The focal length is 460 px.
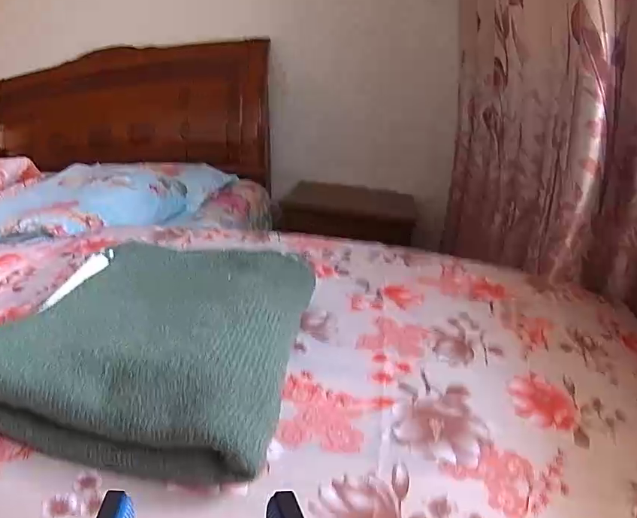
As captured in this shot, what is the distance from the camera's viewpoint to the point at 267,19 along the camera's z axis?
5.562 feet

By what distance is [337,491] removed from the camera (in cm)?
24.4

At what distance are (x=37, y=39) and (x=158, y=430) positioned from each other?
2331 mm

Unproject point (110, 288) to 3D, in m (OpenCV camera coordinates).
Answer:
(-0.155, 0.018, 0.321)

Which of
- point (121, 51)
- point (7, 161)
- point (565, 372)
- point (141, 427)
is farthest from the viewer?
point (121, 51)

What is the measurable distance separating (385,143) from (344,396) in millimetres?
1605

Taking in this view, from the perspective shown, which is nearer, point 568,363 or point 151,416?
point 151,416

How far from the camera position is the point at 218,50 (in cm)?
171.2

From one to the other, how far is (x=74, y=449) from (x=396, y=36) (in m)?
1.78

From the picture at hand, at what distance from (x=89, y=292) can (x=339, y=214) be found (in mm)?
1306

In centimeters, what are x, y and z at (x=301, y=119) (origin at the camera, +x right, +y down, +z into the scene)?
(-4.3, -56.7, 182.9)

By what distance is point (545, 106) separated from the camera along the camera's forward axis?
0.77 m

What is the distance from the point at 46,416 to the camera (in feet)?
0.72

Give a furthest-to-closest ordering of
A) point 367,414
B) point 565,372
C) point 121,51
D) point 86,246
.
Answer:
point 121,51 → point 86,246 → point 565,372 → point 367,414

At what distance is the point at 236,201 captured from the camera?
1559 mm

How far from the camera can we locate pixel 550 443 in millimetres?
301

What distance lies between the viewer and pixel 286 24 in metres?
1.70

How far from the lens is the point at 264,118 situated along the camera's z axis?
69.54 inches

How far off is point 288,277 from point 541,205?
57.9 centimetres

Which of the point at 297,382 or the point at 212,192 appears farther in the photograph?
the point at 212,192

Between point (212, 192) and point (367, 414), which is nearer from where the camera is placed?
point (367, 414)

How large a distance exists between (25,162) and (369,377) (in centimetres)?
155.2

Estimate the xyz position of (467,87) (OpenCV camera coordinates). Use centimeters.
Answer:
(51.9, -58.8, 142.9)
